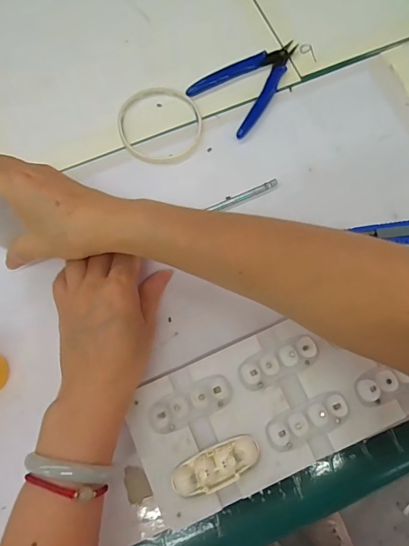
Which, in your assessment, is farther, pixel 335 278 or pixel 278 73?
pixel 278 73

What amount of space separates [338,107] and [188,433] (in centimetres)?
33.2

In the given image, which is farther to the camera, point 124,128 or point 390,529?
point 390,529

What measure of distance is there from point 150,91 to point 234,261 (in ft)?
0.796

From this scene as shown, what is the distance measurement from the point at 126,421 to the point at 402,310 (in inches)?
8.15

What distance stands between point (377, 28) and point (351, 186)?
0.626ft

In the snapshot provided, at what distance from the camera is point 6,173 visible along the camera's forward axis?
0.268 metres

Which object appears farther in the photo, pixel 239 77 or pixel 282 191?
pixel 239 77

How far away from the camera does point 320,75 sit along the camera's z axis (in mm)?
397

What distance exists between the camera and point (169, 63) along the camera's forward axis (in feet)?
1.357

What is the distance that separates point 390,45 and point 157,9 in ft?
0.815

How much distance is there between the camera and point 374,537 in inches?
39.68

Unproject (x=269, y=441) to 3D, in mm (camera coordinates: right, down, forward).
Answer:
(48, 123, 284)

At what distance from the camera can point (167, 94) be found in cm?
38.8

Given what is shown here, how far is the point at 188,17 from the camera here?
0.422 meters

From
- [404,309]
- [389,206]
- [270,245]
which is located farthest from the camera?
[389,206]

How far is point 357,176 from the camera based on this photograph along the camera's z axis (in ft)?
1.185

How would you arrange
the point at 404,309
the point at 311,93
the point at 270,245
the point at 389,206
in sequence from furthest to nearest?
1. the point at 311,93
2. the point at 389,206
3. the point at 270,245
4. the point at 404,309

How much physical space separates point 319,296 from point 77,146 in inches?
11.06

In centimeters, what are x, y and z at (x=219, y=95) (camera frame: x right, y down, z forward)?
(1.5, -17.6, 38.9)

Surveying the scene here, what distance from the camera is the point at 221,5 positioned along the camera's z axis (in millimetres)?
422

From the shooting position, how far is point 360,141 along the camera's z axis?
37.1 centimetres

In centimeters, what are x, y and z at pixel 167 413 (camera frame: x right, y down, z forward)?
(-2.7, 10.2, 28.5)
